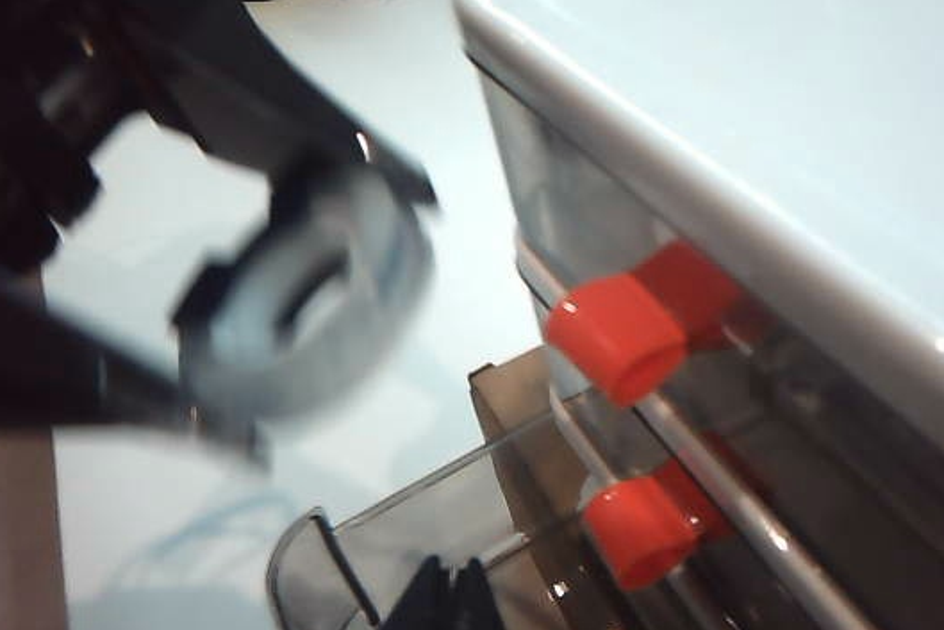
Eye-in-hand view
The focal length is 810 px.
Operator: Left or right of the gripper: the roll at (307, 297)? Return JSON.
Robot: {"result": "left"}
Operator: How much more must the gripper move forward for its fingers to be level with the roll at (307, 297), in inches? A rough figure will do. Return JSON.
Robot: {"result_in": 2}
